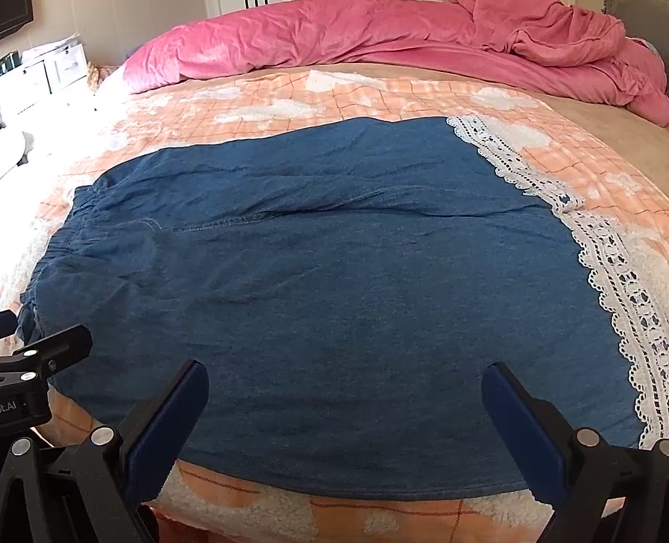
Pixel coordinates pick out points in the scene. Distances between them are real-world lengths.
Input: Report the point-to-point distance between the spot at pixel (280,385) and the spot at pixel (227,228). Tell me briefly.
Output: About 13.6 cm, straight-line.
Input: Please determine whether the spot at pixel (227,228) is closer to the camera than the spot at pixel (540,349).
Output: Nope
Input: Judging by depth only, is the spot at pixel (280,385) nearer to the viewer than the spot at pixel (154,35)?
Output: Yep
Input: Give an estimate of the distance between the spot at pixel (97,68) and the spot at pixel (154,35). Tell me briefly.
Output: Just about 105.5 cm.
Input: Along the viewing direction, how far away is the spot at pixel (342,345)? Tell me briefly.
Output: The camera is 17.5 cm from the spot at pixel (342,345).
Input: Need depth of the spot at pixel (97,68) from the camera. Tell me briefly.
Output: Maybe 125.9 cm.
Input: Length of the straight line joining the spot at pixel (540,349) and the spot at pixel (342,345)? Tell me briefly.
Output: Roughly 11.0 cm.
Input: How far is the spot at pixel (594,365) from where the picture was taken? Tell me briefly.
Output: It's about 14.4 cm away.
